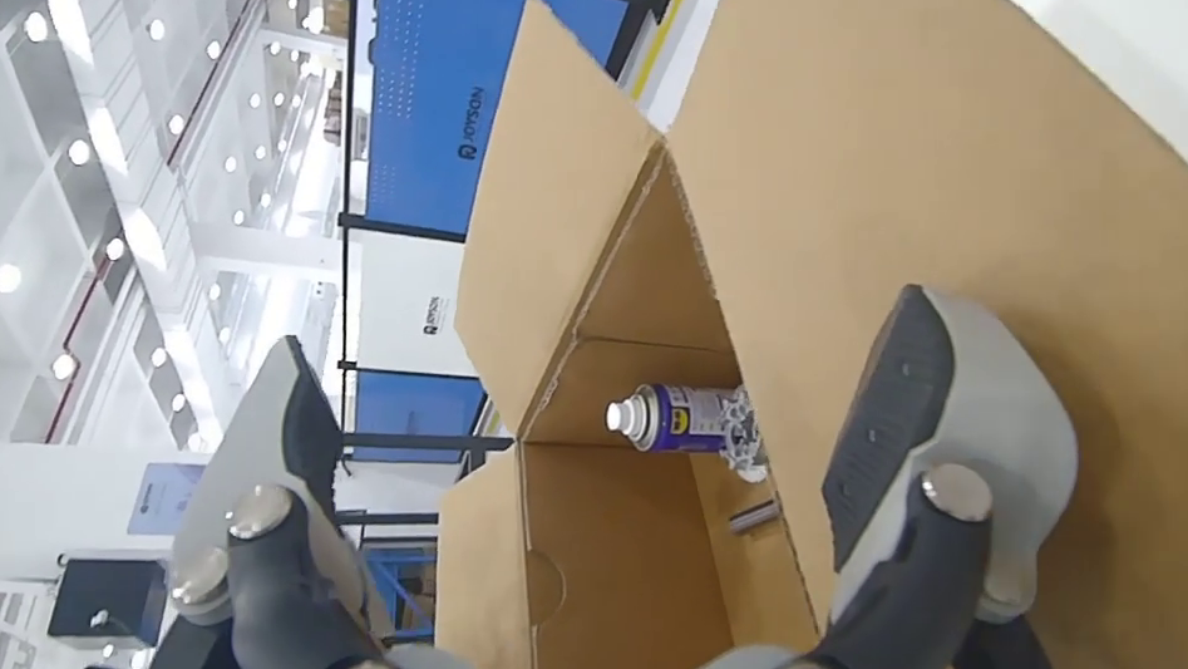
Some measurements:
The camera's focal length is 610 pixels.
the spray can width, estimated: 4 cm
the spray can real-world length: 8 cm
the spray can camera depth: 38 cm
